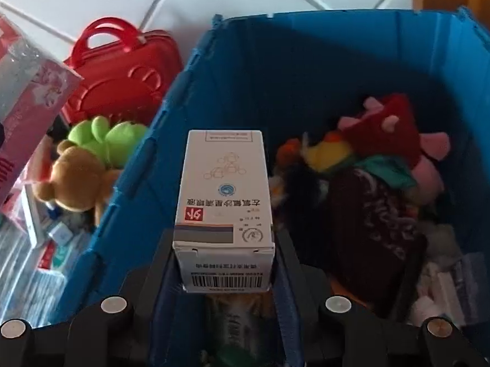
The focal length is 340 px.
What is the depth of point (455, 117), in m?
0.445
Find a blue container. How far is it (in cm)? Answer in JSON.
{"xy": [253, 75], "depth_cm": 58.0}
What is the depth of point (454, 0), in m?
0.574
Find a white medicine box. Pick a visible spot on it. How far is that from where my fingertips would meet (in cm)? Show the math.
Where the fingertips would meet: pixel (230, 240), depth ≈ 12.9 cm
White medicine box: pixel (222, 243), depth ≈ 10.3 cm
Ahead = object depth - fingertip depth = 10.3 - 12.9 = -2.6 cm
Right of the fingertips ≈ -0.3 cm
Down from the fingertips ≈ -0.7 cm
Total distance = sqrt(ahead^2 + right^2 + down^2) = sqrt((-2.6)^2 + (-0.3)^2 + (-0.7)^2) = 2.7 cm
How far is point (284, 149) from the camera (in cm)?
55.0
